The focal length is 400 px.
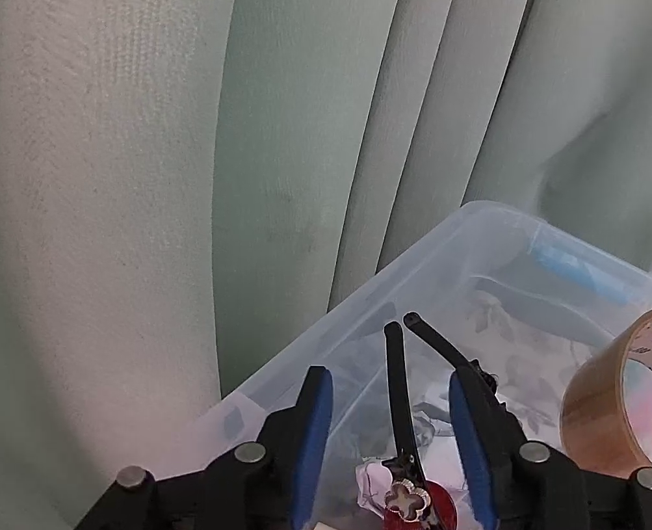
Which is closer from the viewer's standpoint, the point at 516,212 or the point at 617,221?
the point at 516,212

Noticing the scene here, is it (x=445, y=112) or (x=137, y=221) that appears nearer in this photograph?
(x=137, y=221)

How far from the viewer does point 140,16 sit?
0.13 meters

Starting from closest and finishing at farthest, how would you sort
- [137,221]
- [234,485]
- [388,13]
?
1. [234,485]
2. [137,221]
3. [388,13]

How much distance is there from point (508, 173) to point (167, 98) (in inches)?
12.35

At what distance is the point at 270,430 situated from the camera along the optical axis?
91mm

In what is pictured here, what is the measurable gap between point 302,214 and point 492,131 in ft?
0.67

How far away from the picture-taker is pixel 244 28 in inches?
6.11

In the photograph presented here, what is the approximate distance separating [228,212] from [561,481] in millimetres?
194

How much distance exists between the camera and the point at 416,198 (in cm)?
32.6

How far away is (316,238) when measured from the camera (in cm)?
27.7

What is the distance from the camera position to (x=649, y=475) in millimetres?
52

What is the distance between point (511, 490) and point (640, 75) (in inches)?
13.95

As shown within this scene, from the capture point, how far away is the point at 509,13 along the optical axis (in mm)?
233

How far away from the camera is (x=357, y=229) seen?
0.31 m

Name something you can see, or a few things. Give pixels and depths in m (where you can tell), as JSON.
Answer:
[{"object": "roll", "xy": [649, 400]}, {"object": "clear plastic bin", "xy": [324, 330]}, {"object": "pale green curtain", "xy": [260, 56], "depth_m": 0.169}]

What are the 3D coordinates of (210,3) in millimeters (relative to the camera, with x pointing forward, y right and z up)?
(140, -54, 111)

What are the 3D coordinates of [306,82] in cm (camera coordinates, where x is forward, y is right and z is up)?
(19.4, -1.3, 9.5)
